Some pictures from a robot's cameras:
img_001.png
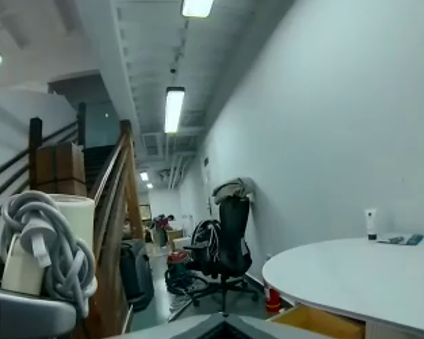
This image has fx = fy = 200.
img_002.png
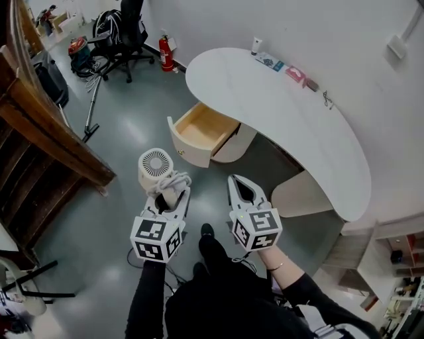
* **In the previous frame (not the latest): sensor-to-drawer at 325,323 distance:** 401 millimetres
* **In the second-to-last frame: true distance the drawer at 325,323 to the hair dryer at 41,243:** 626 millimetres
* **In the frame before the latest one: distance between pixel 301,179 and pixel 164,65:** 1844 millimetres
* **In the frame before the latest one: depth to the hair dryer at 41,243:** 115 millimetres
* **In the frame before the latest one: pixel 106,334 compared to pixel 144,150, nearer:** pixel 106,334
